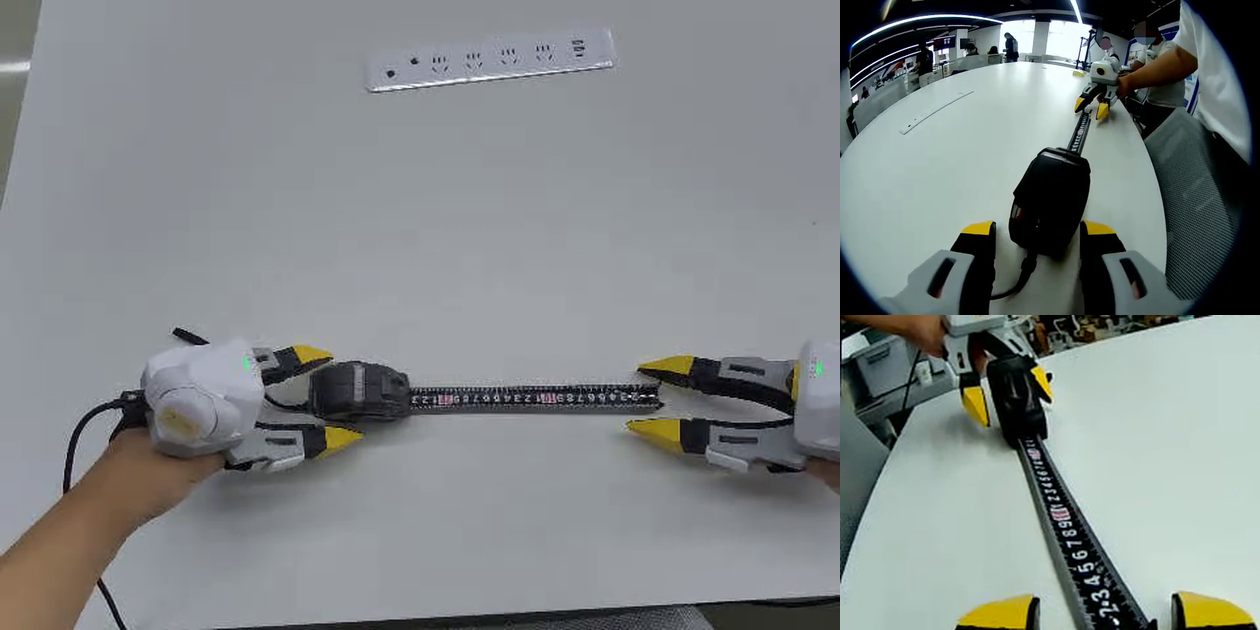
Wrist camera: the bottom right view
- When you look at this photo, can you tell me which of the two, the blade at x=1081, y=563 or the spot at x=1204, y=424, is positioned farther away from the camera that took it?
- Looks like the spot at x=1204, y=424.
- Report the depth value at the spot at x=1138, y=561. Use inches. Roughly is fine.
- It's about 6 inches away.
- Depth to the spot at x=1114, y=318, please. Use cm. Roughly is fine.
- Looks like 497 centimetres.
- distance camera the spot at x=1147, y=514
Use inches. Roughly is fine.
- The camera is 7 inches from the spot at x=1147, y=514.
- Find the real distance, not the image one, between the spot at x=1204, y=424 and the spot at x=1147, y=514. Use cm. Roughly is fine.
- That's roughly 12 centimetres.
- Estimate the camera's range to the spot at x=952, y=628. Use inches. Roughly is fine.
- 6 inches from the camera.
